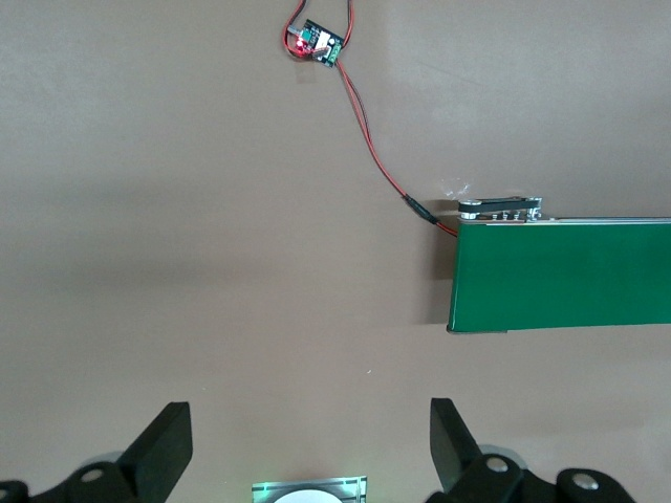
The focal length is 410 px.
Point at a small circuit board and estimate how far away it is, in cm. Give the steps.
Pixel: (322, 42)
Edge pixels: (301, 33), (338, 54)
Size in the image = sqrt((338 - 301)**2 + (54 - 33)**2) = 43 px
Actual size ~ 4.9 cm
Depth = focal length * actual size / size in the image = 410 * 4.9 / 43 = 46.7 cm
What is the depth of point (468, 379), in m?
0.657
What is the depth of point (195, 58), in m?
0.474
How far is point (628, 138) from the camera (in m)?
0.560
